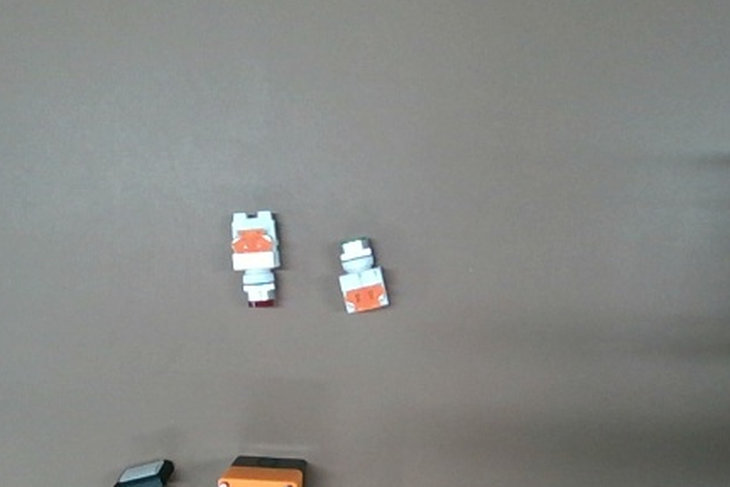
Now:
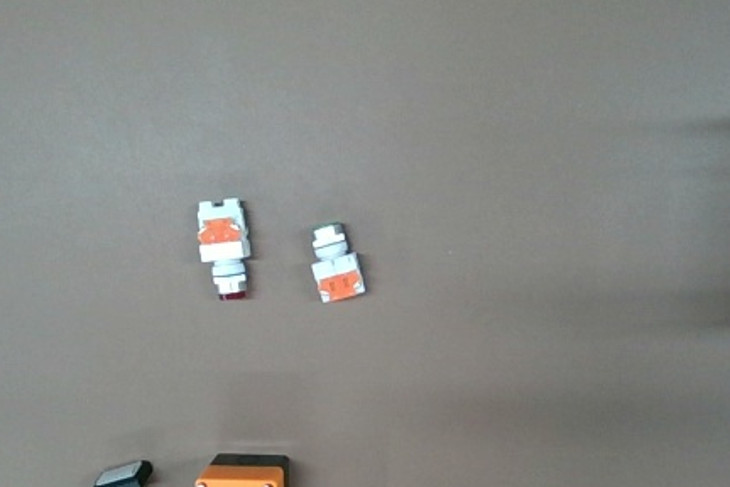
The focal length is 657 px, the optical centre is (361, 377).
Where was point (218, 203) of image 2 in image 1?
[252, 215]
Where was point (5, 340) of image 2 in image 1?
[38, 338]
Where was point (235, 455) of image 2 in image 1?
[255, 458]
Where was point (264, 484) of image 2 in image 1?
[285, 485]
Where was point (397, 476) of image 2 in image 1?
[411, 483]
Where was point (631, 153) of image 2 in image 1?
[645, 182]
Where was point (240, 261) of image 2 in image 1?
[270, 270]
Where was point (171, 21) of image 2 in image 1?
[215, 42]
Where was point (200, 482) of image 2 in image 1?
[222, 481]
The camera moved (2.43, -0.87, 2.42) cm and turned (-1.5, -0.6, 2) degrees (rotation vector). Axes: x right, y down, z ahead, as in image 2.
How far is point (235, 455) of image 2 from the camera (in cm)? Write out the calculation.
In image 1: (255, 458)
Lens distortion: small
Corrected for the turn = (255, 458) rotated by (1.5, 0.6, -2) degrees = (265, 444)
Parallax in x = 265 − 235 = 30 px
Pixels from centre = 265 − 361 = -96 px
Depth = (focal length × move right − pixels from centre × move ahead) / parallax = (657 × 2.43 − (-96) × 2.42) / 30 = (1596.51 − (-232.32)) / 30 = 1828.83 / 30 = 61.0 cm
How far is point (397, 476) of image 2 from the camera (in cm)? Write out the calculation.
In image 1: (411, 483)
Lens distortion: small
Corrected for the turn = (411, 483) rotated by (1.5, 0.6, -2) degrees = (421, 464)
Parallax in x = 421 − 397 = 24 px
Pixels from centre = 421 − 361 = 60 px
Depth = (focal length × move right − pixels from centre × move ahead) / parallax = (657 × 2.43 − 60 × 2.42) / 24 = (1596.51 − 145.2) / 24 = 1451.31 / 24 = 60.5 cm
